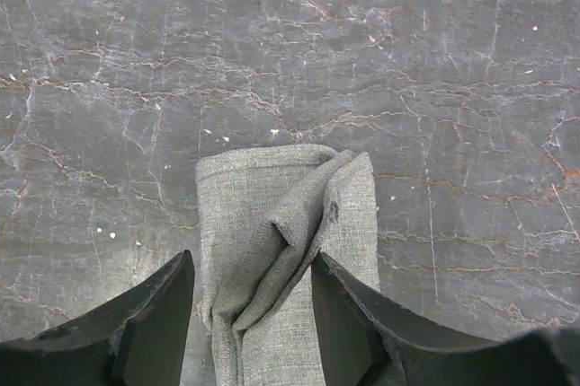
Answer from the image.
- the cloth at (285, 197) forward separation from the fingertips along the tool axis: 3.3 centimeters
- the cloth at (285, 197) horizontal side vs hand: Right
